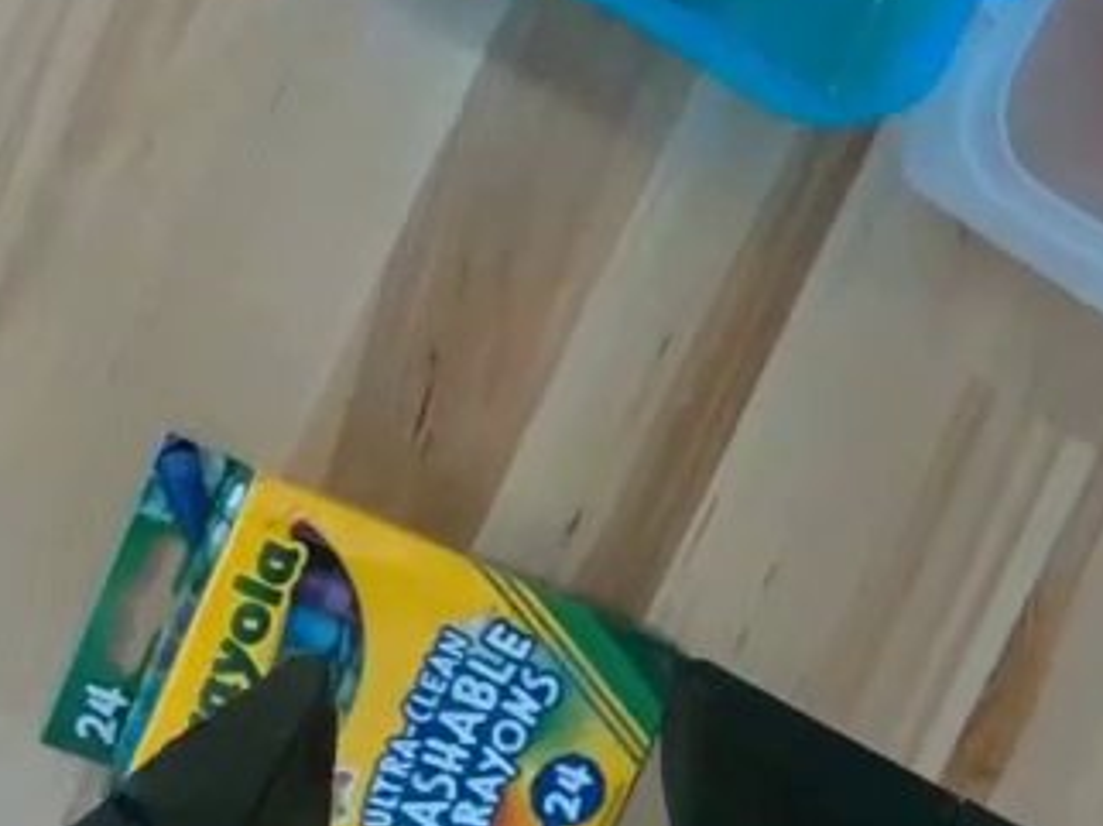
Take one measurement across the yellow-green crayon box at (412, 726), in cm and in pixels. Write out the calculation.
Actual size ≈ 11.9 cm
Edge pixels: (105, 598), (617, 812)
Apparent size = sqrt((617 - 105)^2 + (812 - 598)^2) = 555 px
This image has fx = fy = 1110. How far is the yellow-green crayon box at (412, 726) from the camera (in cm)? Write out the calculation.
Distance = focal length * actual size / apparent size = 1110 * 11.9 / 555 = 23.8 cm
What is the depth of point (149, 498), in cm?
23.9
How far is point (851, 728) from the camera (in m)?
0.28
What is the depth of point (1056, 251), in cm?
23.7
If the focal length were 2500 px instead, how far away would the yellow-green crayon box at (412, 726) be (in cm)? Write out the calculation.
Distance = focal length * actual size / apparent size = 2500 * 11.9 / 555 = 53.6 cm
